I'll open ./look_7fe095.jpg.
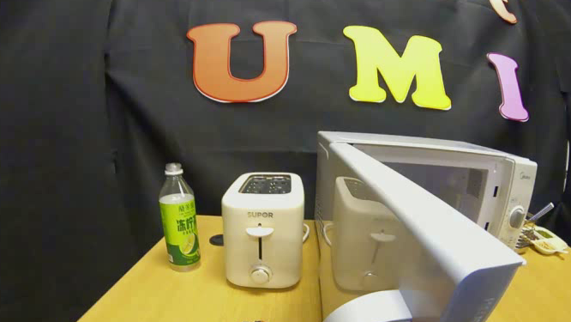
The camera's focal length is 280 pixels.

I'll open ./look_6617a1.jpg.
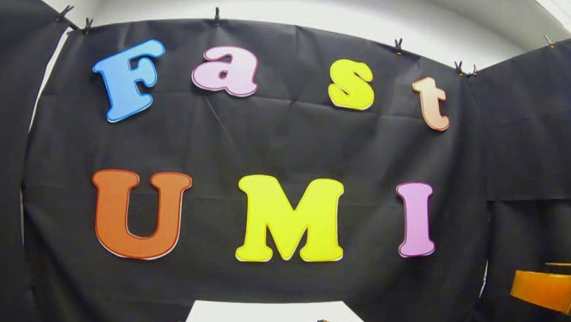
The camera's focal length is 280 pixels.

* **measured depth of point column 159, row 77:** 782 mm
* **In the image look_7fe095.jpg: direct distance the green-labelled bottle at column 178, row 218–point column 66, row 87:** 498 mm
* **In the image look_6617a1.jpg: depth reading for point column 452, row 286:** 785 mm
